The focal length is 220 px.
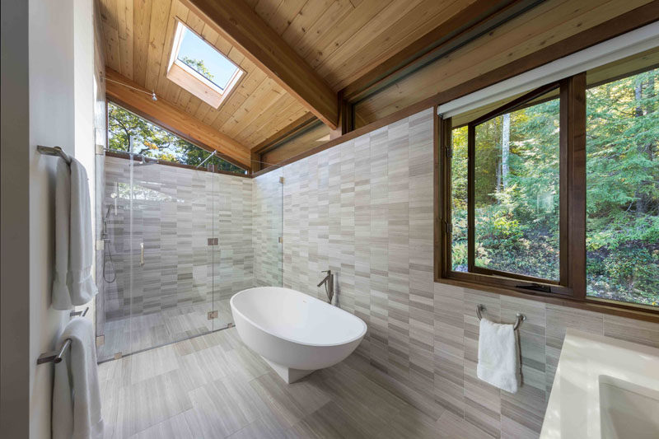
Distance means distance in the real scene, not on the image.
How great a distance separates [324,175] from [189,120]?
2.66 metres

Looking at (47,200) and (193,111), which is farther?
(193,111)

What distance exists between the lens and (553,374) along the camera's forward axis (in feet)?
4.11

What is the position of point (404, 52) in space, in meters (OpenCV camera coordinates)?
(0.65, -1.46, 1.94)

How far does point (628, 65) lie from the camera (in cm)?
115

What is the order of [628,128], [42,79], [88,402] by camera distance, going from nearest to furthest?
[42,79] → [88,402] → [628,128]

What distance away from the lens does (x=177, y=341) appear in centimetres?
267

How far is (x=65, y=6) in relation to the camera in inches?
40.9

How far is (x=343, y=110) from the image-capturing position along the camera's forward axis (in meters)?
2.52

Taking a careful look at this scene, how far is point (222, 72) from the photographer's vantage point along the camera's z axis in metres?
2.95

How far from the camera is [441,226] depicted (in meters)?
1.70

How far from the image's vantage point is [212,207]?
3.30 m

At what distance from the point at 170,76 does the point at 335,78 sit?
7.78ft

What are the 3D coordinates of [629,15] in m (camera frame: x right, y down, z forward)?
(1.40, -0.95, 1.04)

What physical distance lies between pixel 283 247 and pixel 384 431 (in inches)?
91.3

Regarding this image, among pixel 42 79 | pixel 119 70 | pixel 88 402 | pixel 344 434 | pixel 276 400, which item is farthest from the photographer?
pixel 119 70

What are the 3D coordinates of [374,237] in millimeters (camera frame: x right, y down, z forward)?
(427, 172, 2123)

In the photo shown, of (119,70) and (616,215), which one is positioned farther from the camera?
(119,70)

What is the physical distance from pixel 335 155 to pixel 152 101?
3070 millimetres

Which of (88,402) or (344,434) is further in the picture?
(344,434)

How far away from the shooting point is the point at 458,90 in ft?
5.18

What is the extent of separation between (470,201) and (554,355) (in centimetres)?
103

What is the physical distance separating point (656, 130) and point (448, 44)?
1325 mm
